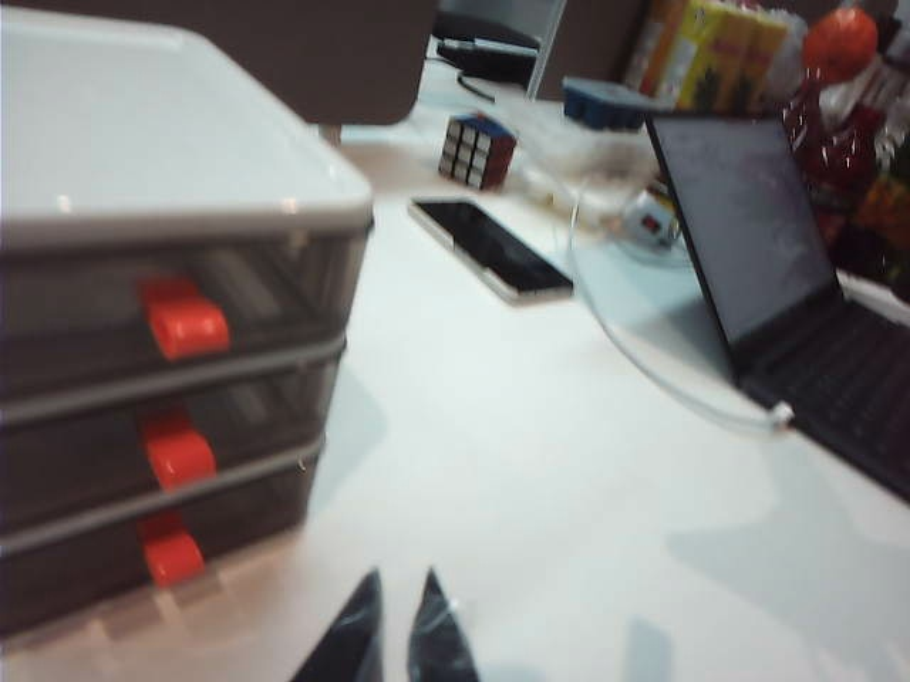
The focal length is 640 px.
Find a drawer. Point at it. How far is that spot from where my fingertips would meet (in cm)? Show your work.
Where the fingertips would meet: pixel (403, 601), depth ≈ 9.5 cm
Drawer: pixel (162, 547), depth ≈ 23.3 cm
Ahead = object depth − fingertip depth = 23.3 − 9.5 = 13.8 cm
Right of the fingertips ≈ -10.0 cm
Down from the fingertips ≈ 3.6 cm
Total distance = √(ahead² + right² + down²) = √(13.8² + (-10.0)² + 3.6²) = 17.4 cm
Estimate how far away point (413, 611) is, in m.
0.27
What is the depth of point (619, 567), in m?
0.32
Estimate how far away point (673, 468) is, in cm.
40.4
